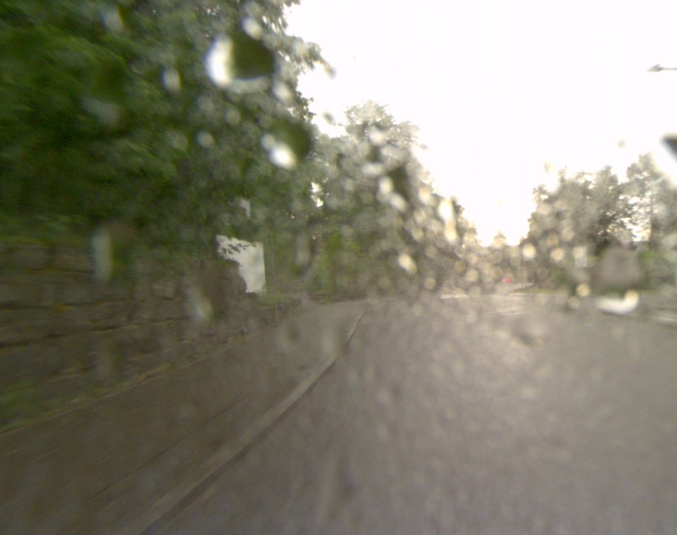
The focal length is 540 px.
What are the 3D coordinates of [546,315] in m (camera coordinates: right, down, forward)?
(6.84, 1.57, 16.46)

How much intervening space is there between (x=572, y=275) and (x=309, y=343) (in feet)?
131

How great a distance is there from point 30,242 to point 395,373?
526 cm

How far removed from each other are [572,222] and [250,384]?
63636mm

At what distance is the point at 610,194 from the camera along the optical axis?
62.3m

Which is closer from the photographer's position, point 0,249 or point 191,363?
point 0,249

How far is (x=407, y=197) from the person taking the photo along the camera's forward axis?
75.1 m

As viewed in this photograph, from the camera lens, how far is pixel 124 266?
972 centimetres

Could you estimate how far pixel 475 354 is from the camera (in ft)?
32.4

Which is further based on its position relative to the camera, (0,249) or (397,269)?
(397,269)

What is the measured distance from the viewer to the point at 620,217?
6956 cm

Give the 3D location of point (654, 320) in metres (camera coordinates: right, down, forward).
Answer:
(8.32, 1.41, 12.58)

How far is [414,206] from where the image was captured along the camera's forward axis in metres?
75.1

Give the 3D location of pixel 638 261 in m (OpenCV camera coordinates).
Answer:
(18.35, -0.41, 29.49)

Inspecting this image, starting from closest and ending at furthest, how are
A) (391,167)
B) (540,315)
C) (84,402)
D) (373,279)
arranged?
(84,402), (540,315), (373,279), (391,167)

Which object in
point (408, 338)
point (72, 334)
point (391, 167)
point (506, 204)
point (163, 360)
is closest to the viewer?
point (72, 334)

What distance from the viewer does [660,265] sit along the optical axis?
2648 centimetres

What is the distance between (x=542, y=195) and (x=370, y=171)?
23893 millimetres

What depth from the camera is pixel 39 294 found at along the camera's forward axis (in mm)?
7884

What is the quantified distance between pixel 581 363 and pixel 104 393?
270 inches

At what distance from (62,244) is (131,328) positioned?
5.18 feet

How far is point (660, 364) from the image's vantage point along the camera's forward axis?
7322 mm

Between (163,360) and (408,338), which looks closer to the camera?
(163,360)
